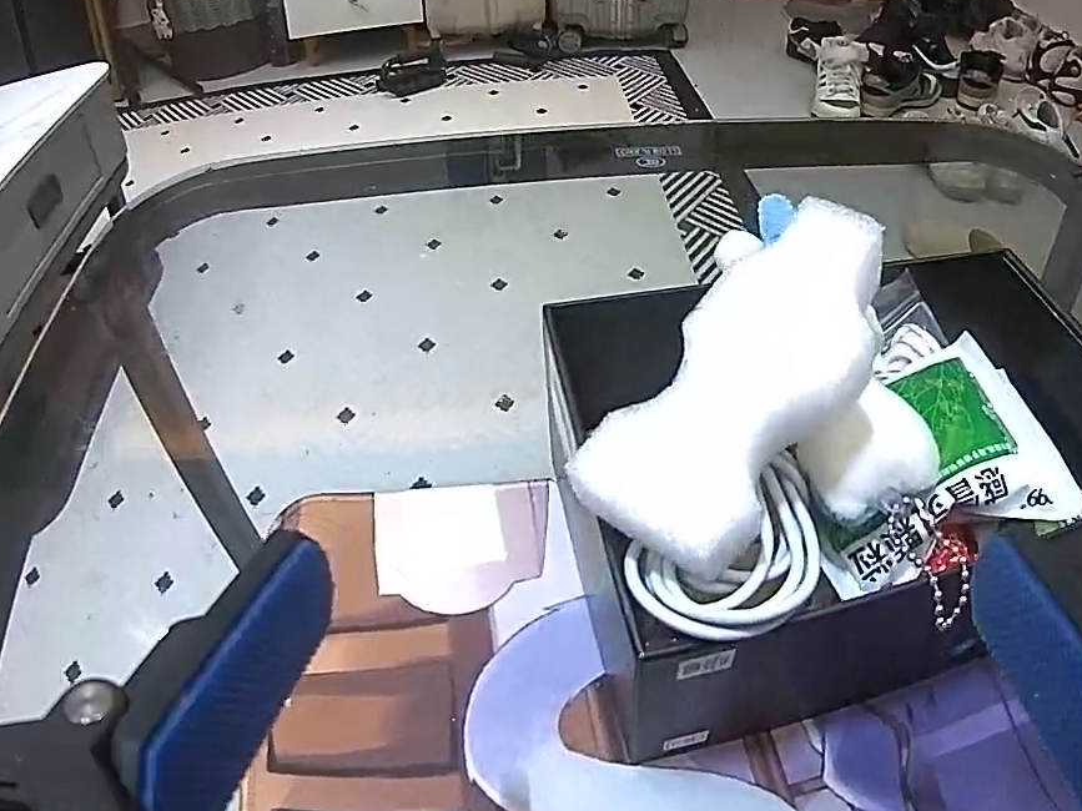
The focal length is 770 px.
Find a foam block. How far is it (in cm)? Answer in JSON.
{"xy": [780, 342], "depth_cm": 16.5}
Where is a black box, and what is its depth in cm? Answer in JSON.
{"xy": [613, 353], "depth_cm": 24.5}
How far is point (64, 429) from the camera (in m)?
0.291
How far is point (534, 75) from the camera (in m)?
1.659
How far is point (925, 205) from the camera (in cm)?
55.5
